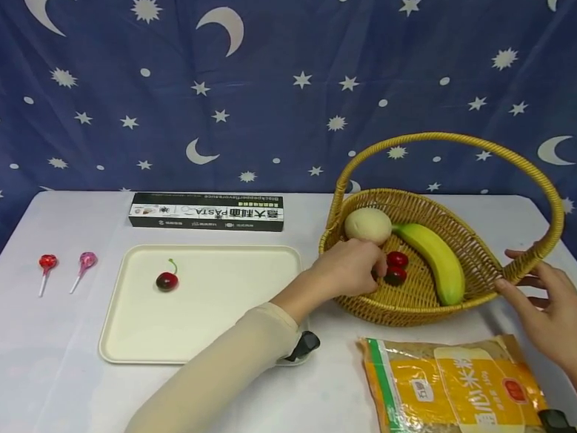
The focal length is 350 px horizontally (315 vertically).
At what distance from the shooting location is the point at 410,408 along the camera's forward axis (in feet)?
1.504

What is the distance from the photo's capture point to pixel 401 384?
0.477 metres

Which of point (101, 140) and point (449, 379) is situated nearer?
point (449, 379)

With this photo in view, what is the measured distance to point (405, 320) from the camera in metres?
0.527

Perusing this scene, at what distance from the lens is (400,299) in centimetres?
58.5

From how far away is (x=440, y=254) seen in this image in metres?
0.598

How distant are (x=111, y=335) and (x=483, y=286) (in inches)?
22.27

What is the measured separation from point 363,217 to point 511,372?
11.81 inches

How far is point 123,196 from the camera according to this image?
68.1cm

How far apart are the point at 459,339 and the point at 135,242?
0.536 metres

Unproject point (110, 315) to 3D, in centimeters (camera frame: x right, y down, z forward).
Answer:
(-27.0, 16.8, 50.5)

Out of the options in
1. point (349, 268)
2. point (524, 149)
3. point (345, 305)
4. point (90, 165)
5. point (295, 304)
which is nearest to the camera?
point (295, 304)

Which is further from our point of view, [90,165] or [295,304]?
[90,165]

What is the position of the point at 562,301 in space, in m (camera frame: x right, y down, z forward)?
(0.319, 0.112, 0.472)

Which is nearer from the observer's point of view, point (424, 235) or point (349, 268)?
point (349, 268)

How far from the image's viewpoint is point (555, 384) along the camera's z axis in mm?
515

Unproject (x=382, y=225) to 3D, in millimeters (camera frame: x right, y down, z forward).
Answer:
(150, 17, 611)

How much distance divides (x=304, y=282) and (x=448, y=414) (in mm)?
245

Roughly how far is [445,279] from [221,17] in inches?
20.38

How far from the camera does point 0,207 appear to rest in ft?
1.934

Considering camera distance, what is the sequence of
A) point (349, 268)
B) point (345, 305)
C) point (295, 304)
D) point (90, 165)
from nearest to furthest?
point (295, 304) → point (349, 268) → point (345, 305) → point (90, 165)

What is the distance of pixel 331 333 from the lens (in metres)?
0.543

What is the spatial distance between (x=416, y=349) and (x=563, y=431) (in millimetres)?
161
